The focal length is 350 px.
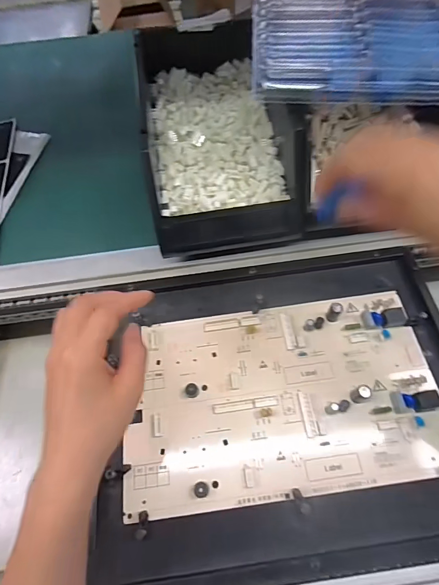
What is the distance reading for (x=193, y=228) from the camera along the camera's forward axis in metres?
0.373

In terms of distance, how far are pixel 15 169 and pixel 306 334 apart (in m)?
0.432

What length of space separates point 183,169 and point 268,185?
0.320ft

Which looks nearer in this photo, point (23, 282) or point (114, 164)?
point (23, 282)

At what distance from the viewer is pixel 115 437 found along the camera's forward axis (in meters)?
0.231

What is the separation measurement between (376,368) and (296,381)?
79 millimetres

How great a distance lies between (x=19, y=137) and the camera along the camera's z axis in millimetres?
490

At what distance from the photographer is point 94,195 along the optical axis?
1.579 ft

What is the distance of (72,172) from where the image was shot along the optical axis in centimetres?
48.4

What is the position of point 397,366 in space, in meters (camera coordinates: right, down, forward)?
(0.172, 0.071, 0.336)

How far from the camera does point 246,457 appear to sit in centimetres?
30.4

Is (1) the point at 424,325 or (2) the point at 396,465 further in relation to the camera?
(1) the point at 424,325

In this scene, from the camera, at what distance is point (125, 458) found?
1.010ft

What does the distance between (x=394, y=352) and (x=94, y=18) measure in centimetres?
220.3

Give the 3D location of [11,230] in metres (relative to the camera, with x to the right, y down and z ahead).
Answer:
(-0.259, -0.078, 0.432)

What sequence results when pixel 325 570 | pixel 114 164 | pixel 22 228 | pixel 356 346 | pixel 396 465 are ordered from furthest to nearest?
pixel 114 164, pixel 22 228, pixel 356 346, pixel 396 465, pixel 325 570

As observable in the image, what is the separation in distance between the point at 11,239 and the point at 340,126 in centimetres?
41.3

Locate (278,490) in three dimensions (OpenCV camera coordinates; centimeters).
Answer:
(4.9, 16.6, 29.2)

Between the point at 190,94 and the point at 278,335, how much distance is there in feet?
1.037

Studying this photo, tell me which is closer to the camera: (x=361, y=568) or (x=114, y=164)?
(x=361, y=568)

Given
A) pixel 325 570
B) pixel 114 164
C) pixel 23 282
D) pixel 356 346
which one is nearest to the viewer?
pixel 325 570

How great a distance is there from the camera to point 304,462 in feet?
0.983

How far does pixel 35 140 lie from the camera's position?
19.26 inches
